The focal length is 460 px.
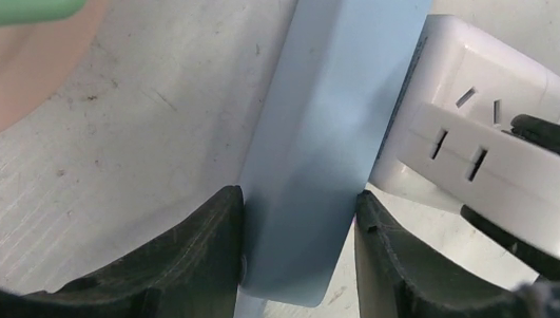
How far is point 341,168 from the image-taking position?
13.2 centimetres

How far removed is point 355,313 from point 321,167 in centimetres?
12.4

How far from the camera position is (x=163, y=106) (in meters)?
0.149

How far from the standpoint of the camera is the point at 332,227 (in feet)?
0.450

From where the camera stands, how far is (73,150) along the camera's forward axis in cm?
14.0

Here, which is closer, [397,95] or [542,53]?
[397,95]

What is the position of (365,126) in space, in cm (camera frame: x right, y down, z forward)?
(2.5, -0.9, 13.0)

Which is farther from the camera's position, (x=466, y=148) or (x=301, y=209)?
(x=301, y=209)

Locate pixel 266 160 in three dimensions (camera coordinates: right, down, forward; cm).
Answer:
(-0.4, 0.0, 14.1)

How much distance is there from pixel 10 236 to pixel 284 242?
8.1cm

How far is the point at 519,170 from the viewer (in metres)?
0.087

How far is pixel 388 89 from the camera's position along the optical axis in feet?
0.423

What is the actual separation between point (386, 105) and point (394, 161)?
0.65 inches

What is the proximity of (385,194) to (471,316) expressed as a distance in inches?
6.81

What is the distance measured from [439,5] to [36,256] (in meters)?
0.179

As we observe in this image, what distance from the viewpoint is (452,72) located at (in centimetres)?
12.6

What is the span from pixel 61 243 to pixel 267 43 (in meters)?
0.093

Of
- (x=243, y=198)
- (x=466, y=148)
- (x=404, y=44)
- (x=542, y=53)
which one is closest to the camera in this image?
(x=466, y=148)

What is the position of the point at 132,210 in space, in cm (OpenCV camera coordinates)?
(-4.8, 1.7, 15.5)

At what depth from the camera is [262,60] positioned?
0.161 m

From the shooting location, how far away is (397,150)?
5.16 inches

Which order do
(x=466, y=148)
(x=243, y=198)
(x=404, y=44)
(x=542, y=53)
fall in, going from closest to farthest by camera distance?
(x=466, y=148) → (x=404, y=44) → (x=243, y=198) → (x=542, y=53)

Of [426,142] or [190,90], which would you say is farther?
[190,90]
